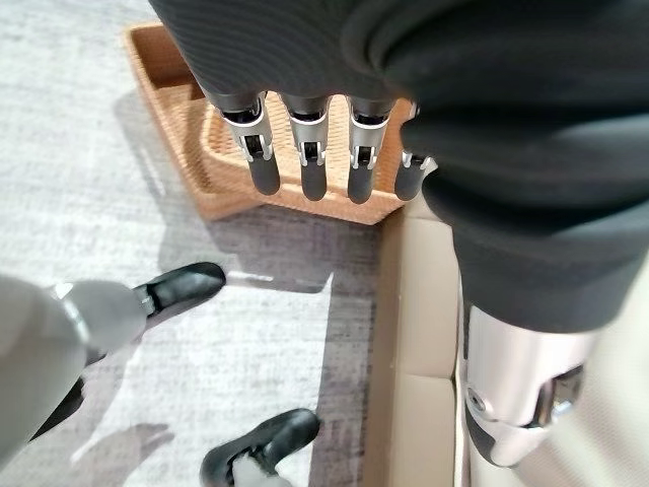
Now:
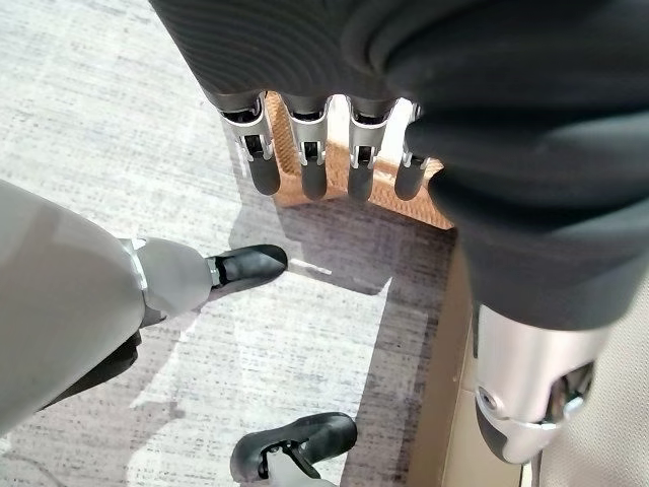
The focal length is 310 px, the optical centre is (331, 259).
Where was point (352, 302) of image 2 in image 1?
[298, 303]
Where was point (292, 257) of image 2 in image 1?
[229, 270]
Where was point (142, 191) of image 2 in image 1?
[50, 228]
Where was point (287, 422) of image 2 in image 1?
[250, 429]
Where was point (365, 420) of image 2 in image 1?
[325, 410]
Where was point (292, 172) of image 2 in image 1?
[209, 190]
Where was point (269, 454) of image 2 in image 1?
[234, 462]
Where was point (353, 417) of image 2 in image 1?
[313, 410]
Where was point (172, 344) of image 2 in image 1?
[117, 380]
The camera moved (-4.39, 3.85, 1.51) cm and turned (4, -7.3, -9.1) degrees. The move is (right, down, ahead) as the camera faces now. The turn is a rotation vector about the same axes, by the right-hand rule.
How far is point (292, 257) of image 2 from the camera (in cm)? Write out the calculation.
Same point in image 1: (229, 270)
Lens distortion: small
Without the rotation = (229, 270) rotated by (-4, 7.3, 9.1) degrees = (269, 278)
Disparity in x = 269 - 292 = -23 px
Pixels from centre = 269 - 331 = -62 px
Depth = (focal length · move right - pixels from centre · move ahead) / disparity = (310 · (-4.39) - (-62) · 1.51) / (-23) = (-1360.9 - (-93.62)) / (-23) = -1267.28 / (-23) = 55.1 cm
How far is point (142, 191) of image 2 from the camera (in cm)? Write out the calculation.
Same point in image 1: (50, 228)
Lens distortion: small
Without the rotation = (50, 228) rotated by (-4, 7.3, 9.1) degrees = (122, 215)
Disparity in y = 215 - 191 = 24 px
Pixels from centre = 215 - 259 = -44 px
Depth = (focal length · move down - pixels from centre · move ahead) / disparity = (310 · 3.85 - (-44) · 1.51) / 24 = (1193.5 - (-66.44)) / 24 = 1259.94 / 24 = 52.5 cm
